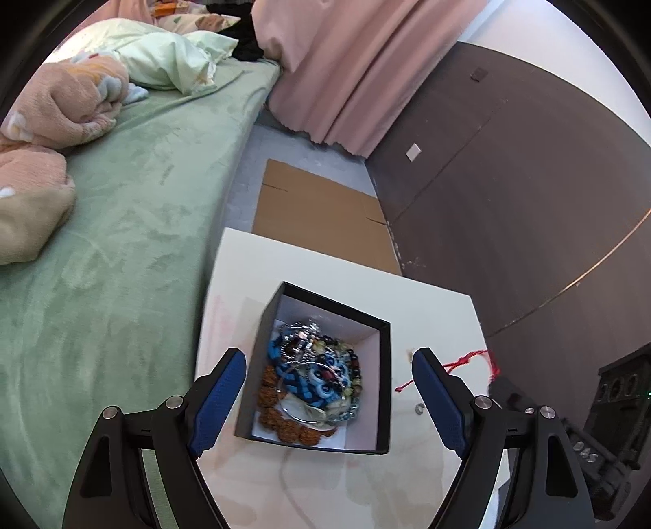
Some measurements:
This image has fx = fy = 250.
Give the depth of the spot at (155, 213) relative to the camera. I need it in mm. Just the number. 219
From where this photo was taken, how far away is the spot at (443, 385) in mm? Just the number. 81
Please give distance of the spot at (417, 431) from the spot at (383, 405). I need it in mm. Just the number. 107
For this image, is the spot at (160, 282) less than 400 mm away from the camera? yes
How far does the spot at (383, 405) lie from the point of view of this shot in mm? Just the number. 176
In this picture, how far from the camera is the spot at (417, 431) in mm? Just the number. 231
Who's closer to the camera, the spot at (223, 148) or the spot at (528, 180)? spot at (223, 148)
